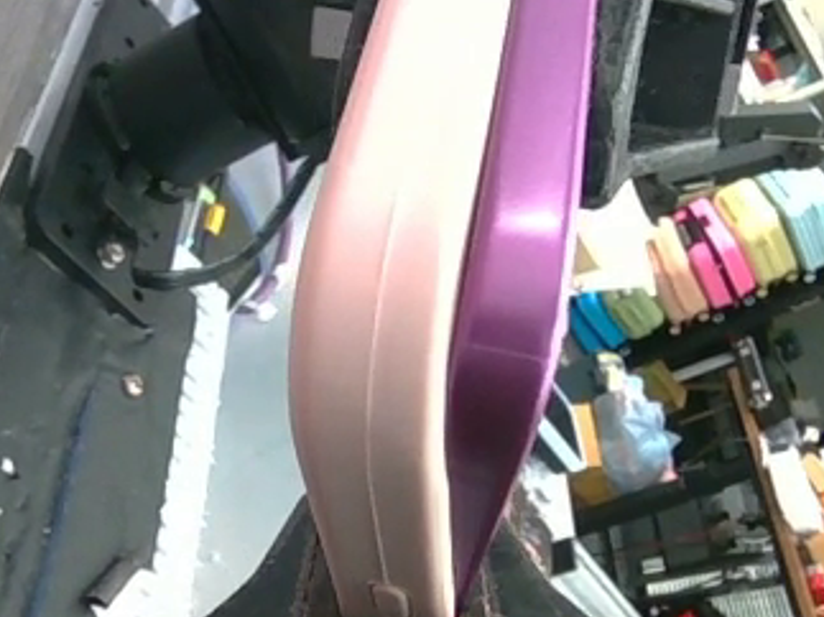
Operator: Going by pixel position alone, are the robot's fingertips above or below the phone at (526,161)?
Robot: In the picture, the robot's fingertips are below the phone at (526,161).
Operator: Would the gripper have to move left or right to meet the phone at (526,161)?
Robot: Should be right.
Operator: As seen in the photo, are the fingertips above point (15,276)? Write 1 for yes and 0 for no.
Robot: 0.
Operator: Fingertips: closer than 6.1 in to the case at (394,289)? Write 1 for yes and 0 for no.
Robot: 1
